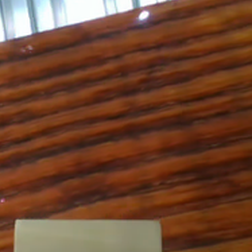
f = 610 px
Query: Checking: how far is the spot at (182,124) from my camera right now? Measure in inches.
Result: 17.6 in
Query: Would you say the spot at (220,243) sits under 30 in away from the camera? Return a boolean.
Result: True
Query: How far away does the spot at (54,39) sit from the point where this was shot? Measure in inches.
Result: 17.9 in
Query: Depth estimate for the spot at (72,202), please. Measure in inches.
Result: 17.4 in
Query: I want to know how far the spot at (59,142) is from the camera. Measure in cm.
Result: 44.7 cm
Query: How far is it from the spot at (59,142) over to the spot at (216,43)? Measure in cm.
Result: 13.7 cm
